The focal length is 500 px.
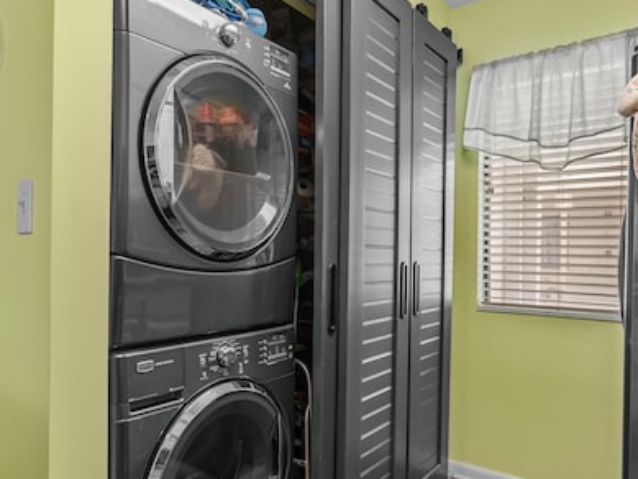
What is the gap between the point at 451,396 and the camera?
2.80 m

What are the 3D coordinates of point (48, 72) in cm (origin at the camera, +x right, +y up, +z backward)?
(-58, 36, -105)

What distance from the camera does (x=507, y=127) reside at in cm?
260

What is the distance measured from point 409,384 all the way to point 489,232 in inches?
40.7

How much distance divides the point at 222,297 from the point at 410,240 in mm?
1007

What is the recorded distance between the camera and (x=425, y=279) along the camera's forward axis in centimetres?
231

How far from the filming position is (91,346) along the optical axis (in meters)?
1.11

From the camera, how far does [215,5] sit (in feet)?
4.84

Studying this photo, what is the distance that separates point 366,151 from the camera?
1.85 metres

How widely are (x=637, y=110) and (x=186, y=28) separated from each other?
1.15 m

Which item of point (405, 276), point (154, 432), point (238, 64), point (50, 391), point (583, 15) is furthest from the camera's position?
point (583, 15)

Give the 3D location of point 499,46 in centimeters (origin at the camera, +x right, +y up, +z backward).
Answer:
(93, 100, -271)

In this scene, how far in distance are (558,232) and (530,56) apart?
0.87 metres

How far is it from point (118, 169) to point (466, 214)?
2062mm

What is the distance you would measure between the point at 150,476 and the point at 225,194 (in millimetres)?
766

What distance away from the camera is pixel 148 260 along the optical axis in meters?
1.21

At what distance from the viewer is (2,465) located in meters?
1.18

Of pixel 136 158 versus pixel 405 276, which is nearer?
pixel 136 158

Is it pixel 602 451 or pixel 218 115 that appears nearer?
pixel 218 115

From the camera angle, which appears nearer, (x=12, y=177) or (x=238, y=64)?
(x=12, y=177)

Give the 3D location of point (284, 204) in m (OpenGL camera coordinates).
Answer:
(-0.12, 0.11, -1.62)

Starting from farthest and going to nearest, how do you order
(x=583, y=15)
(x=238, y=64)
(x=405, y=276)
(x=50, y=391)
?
(x=583, y=15)
(x=405, y=276)
(x=238, y=64)
(x=50, y=391)

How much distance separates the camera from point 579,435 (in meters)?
2.48
